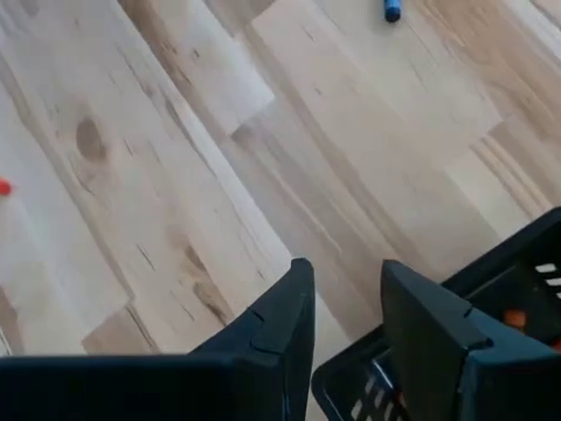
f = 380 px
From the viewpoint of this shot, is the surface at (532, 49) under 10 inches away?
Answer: yes
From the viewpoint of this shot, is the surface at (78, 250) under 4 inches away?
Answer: no
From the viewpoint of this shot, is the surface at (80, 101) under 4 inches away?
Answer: no
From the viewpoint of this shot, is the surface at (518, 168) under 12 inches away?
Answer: yes
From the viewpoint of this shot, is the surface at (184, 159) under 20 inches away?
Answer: yes
